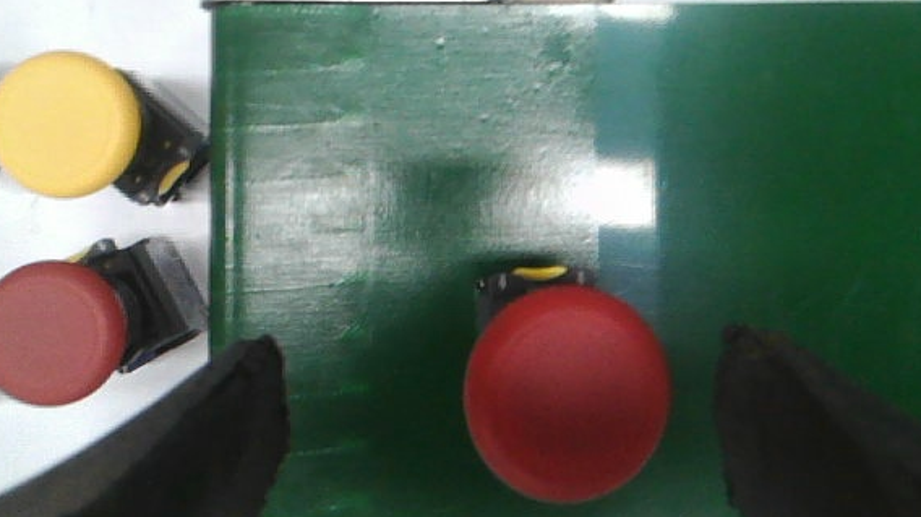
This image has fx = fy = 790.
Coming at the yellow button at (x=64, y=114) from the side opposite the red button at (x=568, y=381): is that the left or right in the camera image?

Left

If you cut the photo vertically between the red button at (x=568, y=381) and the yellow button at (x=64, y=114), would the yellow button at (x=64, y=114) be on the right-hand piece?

No

